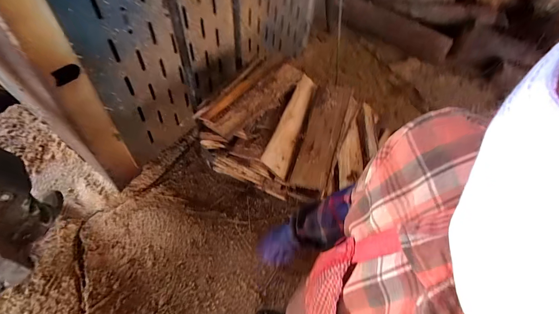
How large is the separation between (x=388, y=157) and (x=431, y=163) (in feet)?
0.160

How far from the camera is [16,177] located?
1175 mm

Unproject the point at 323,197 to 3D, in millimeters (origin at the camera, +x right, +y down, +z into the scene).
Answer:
(173, 159, 1161)

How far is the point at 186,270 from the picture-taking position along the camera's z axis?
4.533ft

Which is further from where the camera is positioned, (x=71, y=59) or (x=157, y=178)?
(x=157, y=178)

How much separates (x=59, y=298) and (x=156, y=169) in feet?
2.330

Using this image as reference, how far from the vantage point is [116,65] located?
3.663ft

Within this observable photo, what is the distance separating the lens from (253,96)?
4.240ft

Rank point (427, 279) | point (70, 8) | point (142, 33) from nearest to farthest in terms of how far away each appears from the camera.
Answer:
1. point (427, 279)
2. point (70, 8)
3. point (142, 33)

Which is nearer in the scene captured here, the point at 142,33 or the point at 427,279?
the point at 427,279

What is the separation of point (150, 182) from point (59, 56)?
811 millimetres

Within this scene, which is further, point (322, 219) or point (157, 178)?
point (157, 178)

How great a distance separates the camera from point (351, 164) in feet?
4.467

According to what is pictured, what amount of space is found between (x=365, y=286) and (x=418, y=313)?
85mm

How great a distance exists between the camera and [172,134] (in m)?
1.602

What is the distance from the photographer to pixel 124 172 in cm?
145.6

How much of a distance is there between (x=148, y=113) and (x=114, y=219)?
56.9 centimetres

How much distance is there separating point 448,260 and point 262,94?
1204mm

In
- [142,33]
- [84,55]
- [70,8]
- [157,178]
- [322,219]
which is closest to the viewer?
[322,219]

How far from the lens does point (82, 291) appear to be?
128.6cm

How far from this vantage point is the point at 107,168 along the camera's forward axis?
4.490ft

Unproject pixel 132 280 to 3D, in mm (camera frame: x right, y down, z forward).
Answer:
(-662, 556, 1333)

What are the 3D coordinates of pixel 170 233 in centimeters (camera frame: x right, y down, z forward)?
(-54.1, 38.1, 146.9)
